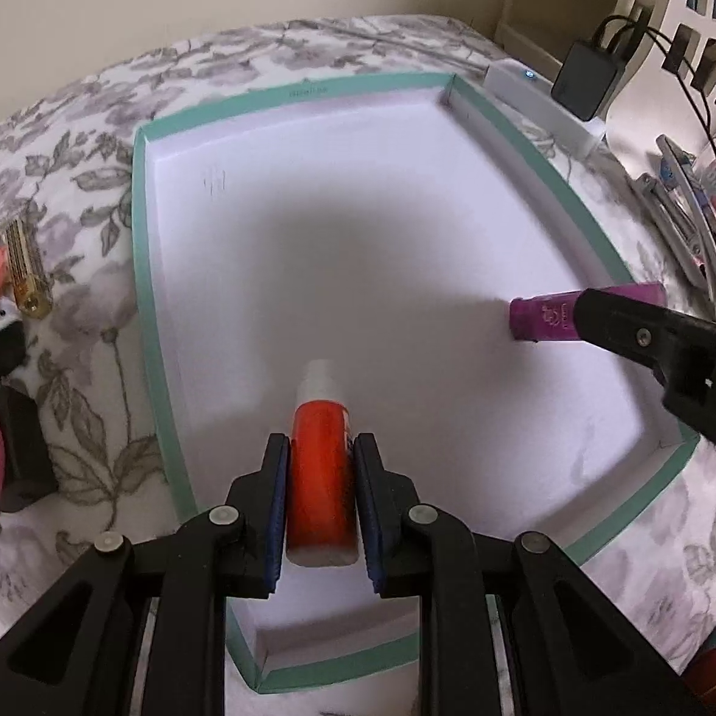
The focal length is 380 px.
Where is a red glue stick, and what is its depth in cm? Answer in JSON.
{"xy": [322, 473], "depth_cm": 10.5}
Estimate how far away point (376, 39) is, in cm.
28.9
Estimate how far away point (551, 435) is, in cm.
14.3
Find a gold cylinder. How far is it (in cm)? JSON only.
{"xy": [27, 266], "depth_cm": 16.3}
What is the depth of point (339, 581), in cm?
12.4
